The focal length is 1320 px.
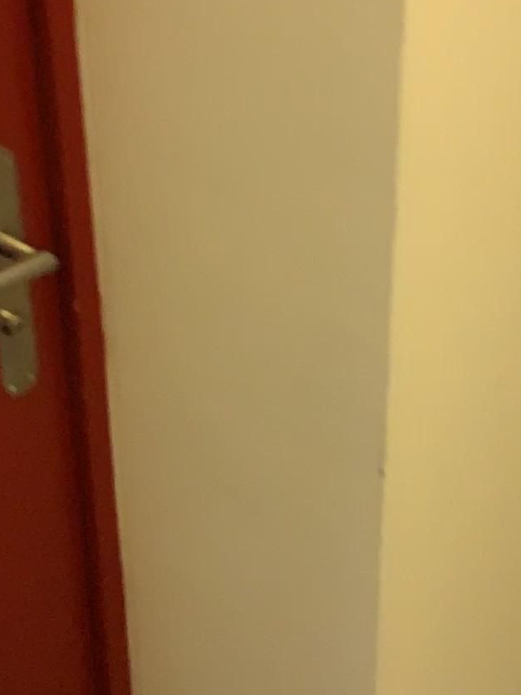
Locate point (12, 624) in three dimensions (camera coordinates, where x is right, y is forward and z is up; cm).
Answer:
(-24, 129, -27)

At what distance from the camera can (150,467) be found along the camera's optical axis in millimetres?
1197

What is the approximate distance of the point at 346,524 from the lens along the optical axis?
1025 millimetres

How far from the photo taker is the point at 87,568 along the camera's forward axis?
51.7 inches

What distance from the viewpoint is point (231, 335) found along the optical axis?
1.03 meters

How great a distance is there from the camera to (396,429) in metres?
0.98

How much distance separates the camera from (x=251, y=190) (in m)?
0.95

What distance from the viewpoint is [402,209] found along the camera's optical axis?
87 cm

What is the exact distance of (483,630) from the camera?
1251 millimetres

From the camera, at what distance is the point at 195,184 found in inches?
38.9
